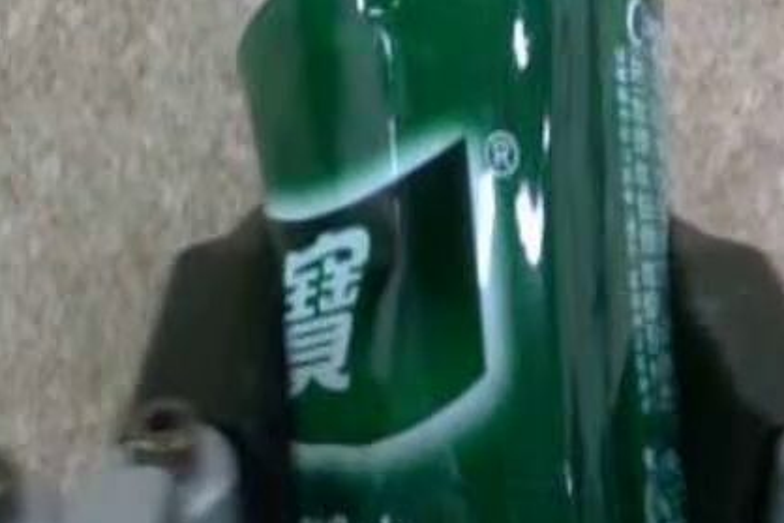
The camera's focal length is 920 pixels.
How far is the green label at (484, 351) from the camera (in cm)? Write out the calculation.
True size ≈ 4.1 cm
Edges: (288, 360), (670, 343)
Size in the image = sqrt((670 - 288)^2 + (360 - 343)^2) = 382 px
Distance = focal length * true size / size in the image = 920 * 4.1 / 382 = 9.9 cm
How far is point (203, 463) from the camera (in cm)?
8.3
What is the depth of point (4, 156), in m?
0.137
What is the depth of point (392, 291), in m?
0.095
